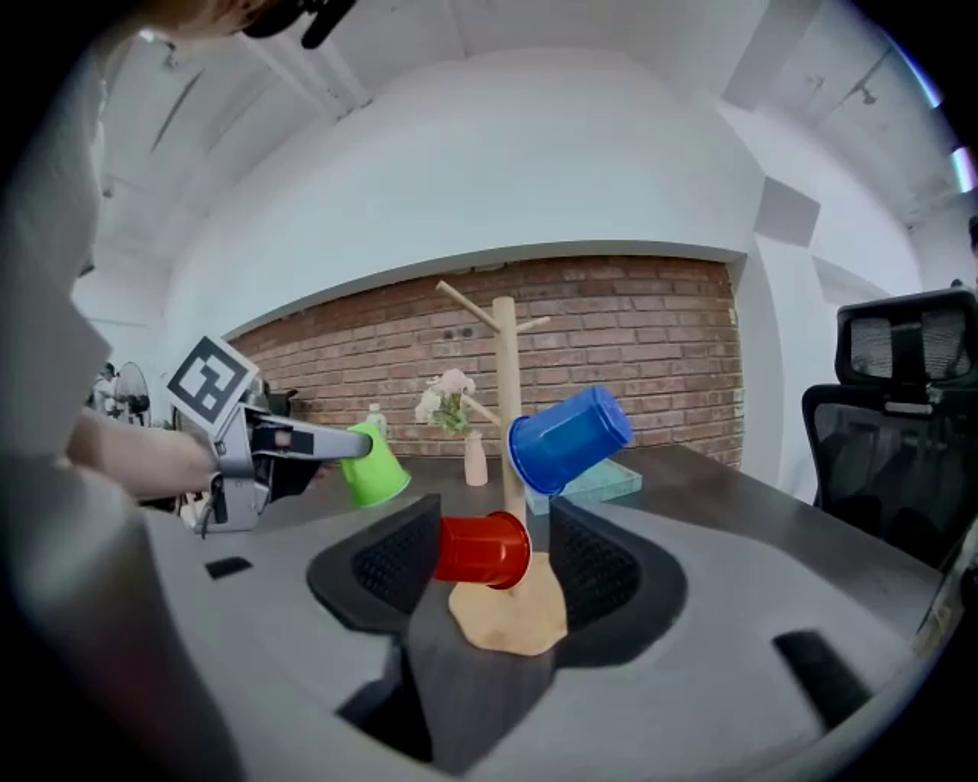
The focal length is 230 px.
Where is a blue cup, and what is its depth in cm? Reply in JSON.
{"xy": [555, 443], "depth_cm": 15.5}
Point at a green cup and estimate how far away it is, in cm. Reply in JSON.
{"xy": [375, 477], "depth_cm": 20.7}
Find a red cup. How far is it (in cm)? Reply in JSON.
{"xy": [486, 550], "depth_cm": 15.3}
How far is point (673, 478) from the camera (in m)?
0.45
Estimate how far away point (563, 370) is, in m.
0.75
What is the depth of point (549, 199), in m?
0.61
